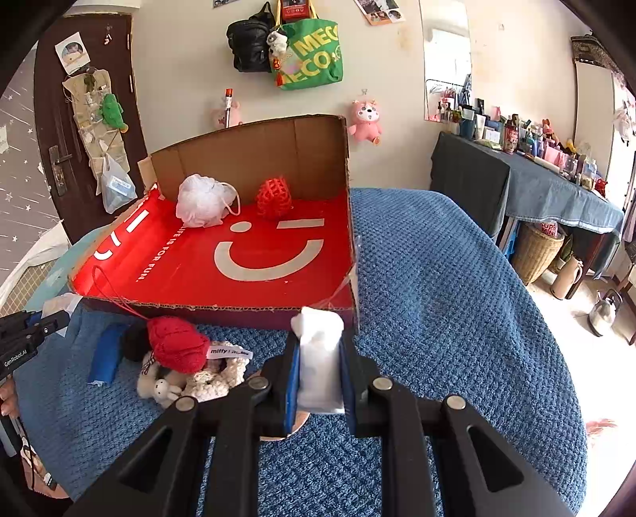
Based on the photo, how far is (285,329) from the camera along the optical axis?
19.5 centimetres

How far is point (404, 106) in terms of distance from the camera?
101.4 centimetres

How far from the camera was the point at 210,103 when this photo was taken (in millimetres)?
1029

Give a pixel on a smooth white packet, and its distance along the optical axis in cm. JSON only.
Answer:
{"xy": [320, 358], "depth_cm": 10.3}

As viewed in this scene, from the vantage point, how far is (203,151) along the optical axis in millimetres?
334

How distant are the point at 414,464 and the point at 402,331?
0.15 metres

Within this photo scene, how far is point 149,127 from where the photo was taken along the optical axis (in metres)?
1.08

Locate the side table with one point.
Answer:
[557, 187]

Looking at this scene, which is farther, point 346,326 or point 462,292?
point 462,292

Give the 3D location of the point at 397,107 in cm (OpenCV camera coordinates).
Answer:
(42.0, -89.6, 102.5)

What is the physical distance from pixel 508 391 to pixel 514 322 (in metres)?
0.08

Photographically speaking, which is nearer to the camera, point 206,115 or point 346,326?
point 346,326

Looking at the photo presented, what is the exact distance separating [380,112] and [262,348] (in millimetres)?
1324

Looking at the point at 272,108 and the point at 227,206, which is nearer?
the point at 227,206

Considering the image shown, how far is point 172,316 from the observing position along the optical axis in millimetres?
175

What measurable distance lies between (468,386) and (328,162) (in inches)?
13.21

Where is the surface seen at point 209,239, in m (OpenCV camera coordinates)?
(-0.155, -0.052, 0.320)

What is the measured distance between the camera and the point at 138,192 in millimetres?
1191

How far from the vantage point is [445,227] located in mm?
305
